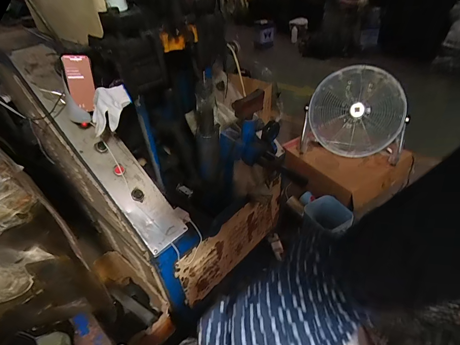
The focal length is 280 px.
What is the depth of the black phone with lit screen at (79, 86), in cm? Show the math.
Edges: (74, 54), (88, 112)
Real size ≈ 16.2 cm
Apparent size = √((88 − 74)² + (112 − 54)²) = 60 px
Depth = focal length × real size ÷ apparent size = 280 × 16.2 ÷ 60 = 75.6 cm
